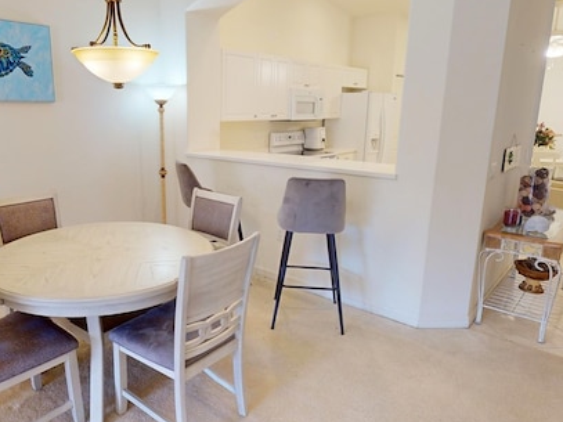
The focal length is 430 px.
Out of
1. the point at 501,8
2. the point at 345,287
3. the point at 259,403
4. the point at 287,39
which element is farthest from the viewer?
the point at 287,39

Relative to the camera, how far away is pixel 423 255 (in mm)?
2886

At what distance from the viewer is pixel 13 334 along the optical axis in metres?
1.77

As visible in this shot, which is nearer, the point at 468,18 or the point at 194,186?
the point at 468,18

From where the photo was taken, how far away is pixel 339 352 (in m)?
2.64

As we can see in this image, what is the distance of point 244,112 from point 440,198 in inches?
93.6

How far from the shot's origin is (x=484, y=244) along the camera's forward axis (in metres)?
3.00

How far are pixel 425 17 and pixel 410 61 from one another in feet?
0.84

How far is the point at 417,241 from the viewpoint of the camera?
9.49ft

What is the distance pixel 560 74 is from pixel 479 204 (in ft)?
19.9

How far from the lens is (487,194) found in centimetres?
289

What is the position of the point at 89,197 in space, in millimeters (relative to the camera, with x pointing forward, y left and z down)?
(3617, 1690, -122)

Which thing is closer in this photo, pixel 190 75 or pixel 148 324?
pixel 148 324

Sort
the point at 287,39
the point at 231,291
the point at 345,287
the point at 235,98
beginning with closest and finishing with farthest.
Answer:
1. the point at 231,291
2. the point at 345,287
3. the point at 235,98
4. the point at 287,39

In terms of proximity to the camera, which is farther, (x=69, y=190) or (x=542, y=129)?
(x=542, y=129)

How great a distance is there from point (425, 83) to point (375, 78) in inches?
160

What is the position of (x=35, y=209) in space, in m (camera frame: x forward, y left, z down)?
(2.52, 1.52, -0.01)

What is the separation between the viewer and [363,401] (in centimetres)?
221

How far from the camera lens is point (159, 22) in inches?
153

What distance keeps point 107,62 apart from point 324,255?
2.06 m

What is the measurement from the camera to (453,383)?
94.7 inches

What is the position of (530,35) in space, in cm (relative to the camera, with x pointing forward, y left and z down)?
(302, -165, -118)

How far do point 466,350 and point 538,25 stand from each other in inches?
89.6
